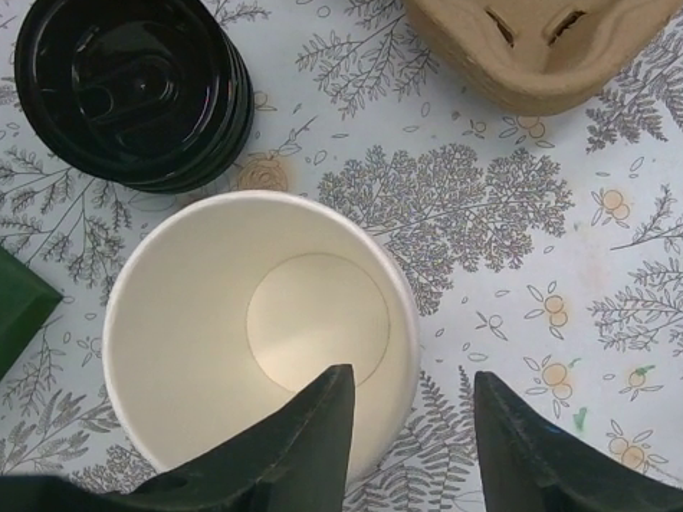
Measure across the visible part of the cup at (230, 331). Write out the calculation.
True span ≈ 8.6 cm
Edge pixels: (106, 323), (417, 344)
Span in the image = √((417 - 106)² + (344 - 323)²) = 312 px
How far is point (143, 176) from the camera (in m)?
0.25
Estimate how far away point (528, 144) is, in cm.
28.9
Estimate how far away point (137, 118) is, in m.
0.26
